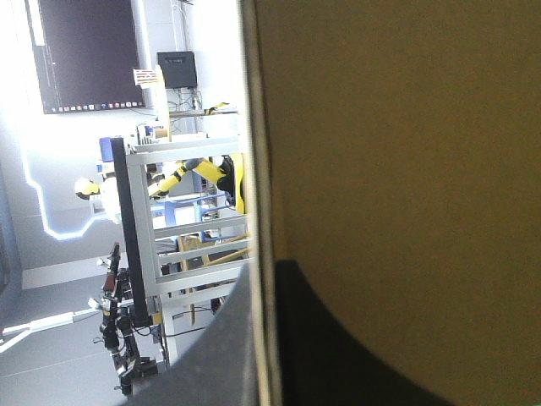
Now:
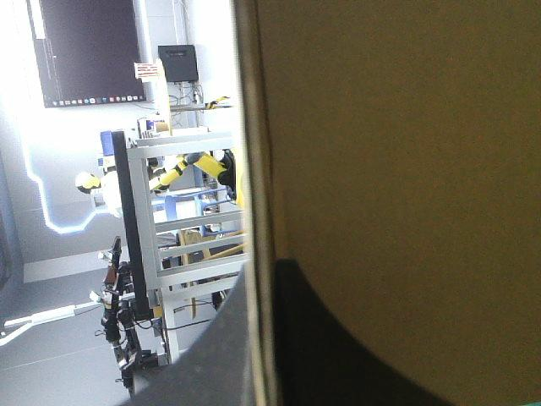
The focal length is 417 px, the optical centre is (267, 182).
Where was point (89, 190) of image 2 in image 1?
[88, 196]
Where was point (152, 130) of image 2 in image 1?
[151, 136]
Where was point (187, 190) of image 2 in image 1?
[186, 196]
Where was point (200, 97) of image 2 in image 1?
[199, 103]
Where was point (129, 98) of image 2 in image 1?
[128, 104]
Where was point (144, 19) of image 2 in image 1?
[143, 26]
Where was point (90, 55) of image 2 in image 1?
[89, 62]
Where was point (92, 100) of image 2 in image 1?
[91, 106]
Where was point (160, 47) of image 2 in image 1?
[159, 54]
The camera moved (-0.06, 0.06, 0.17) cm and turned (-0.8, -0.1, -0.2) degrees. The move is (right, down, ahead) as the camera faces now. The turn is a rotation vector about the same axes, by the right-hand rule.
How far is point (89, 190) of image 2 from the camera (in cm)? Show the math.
Same point in image 1: (88, 196)
Lens distortion: small
With the camera's turn undone = (88, 196) rotated by (0.8, 0.1, 0.2) degrees = (89, 190)
Shift in x = 89 - 89 = 0 px, too small to triangulate
Estimated depth: about 300.1 cm
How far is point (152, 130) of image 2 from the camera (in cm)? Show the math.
Same point in image 1: (151, 136)
Lens distortion: small
With the camera's turn undone = (151, 136) rotated by (0.8, 0.1, 0.2) degrees = (152, 130)
Shift in x = 152 - 152 = 0 px, too small to triangulate
Estimated depth: about 399.8 cm
